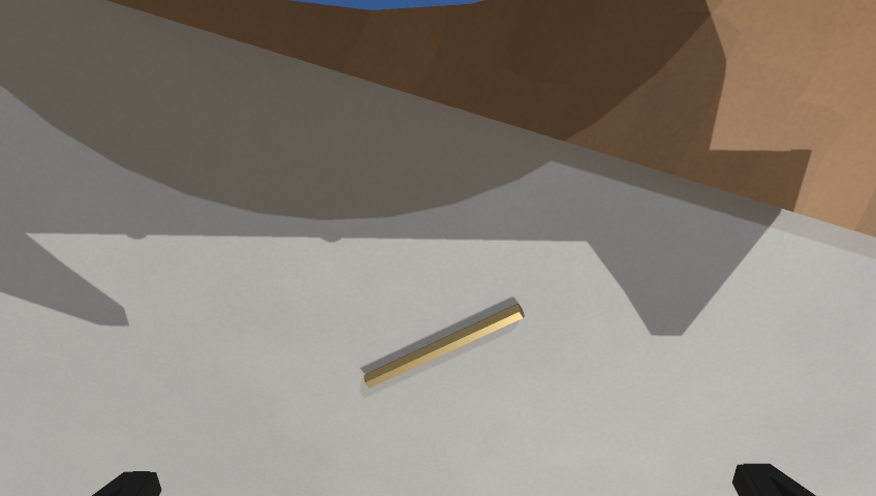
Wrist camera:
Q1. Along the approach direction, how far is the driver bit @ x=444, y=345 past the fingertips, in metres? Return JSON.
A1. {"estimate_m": 0.025}

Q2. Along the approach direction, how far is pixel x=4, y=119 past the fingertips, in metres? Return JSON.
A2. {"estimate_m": 0.029}

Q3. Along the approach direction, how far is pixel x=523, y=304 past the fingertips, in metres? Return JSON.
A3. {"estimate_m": 0.027}

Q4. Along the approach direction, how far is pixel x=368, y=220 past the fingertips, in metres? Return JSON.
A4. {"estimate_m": 0.028}

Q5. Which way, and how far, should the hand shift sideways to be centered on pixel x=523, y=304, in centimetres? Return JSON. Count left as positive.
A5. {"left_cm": -1.6}

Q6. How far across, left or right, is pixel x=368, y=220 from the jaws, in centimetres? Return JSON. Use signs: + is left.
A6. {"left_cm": 1.5}

